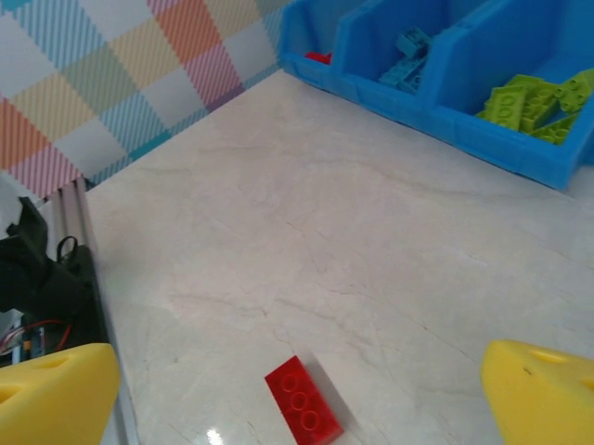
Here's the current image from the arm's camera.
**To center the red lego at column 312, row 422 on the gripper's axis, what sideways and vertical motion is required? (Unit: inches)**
Move 0.5 inches right and 6.8 inches down.

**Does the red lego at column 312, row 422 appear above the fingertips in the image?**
No.

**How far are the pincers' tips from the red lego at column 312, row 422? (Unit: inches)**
About 8.0 inches from the red lego at column 312, row 422.

